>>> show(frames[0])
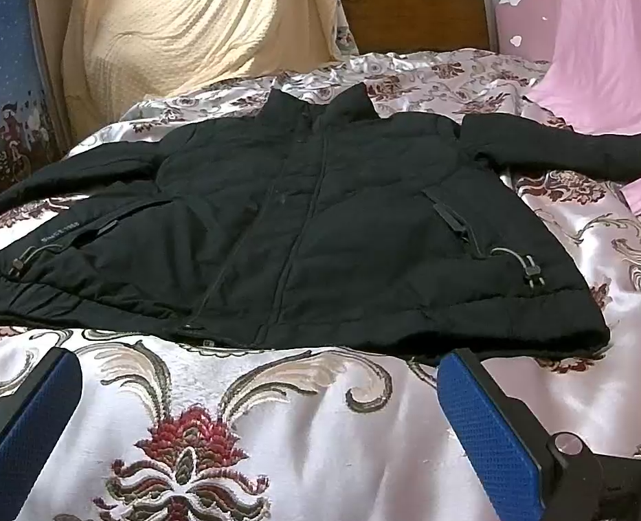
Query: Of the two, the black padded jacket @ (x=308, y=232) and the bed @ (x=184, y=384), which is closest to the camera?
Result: The bed
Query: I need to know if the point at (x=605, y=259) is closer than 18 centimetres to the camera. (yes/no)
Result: No
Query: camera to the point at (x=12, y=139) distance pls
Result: 103.8 centimetres
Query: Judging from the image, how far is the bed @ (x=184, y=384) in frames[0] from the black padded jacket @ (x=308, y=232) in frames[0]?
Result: 24.6 centimetres
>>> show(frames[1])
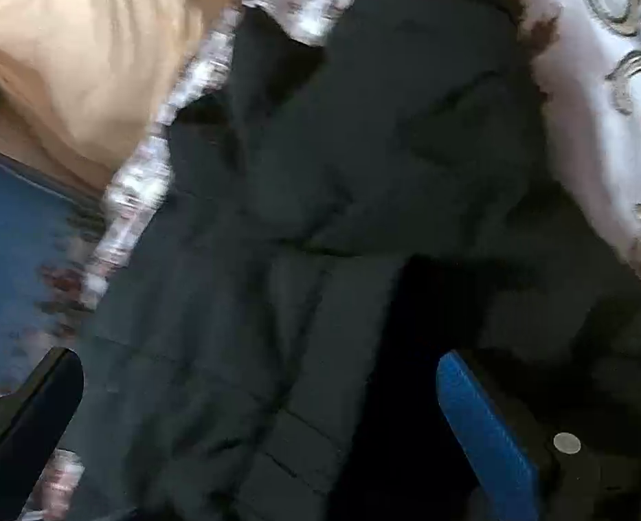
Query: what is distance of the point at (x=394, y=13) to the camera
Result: 19.3 centimetres
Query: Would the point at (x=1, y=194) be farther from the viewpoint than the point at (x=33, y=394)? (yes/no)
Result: Yes
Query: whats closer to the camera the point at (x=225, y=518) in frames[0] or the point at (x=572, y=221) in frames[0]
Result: The point at (x=225, y=518) in frames[0]
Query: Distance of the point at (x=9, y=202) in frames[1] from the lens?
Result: 109.3 centimetres
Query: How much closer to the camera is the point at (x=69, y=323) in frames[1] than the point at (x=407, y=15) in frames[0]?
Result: 68.4 centimetres
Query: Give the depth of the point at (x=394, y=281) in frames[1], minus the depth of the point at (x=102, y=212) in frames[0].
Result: -31.8 centimetres
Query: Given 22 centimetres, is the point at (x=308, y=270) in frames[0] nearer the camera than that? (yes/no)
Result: No
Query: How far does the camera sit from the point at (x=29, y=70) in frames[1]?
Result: 118.2 centimetres
